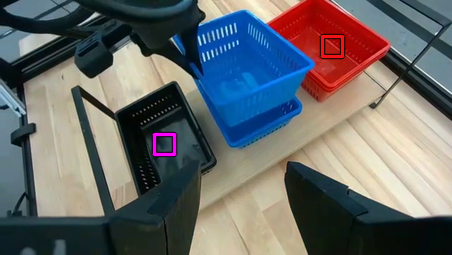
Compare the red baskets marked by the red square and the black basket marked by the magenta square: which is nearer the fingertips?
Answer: the black basket
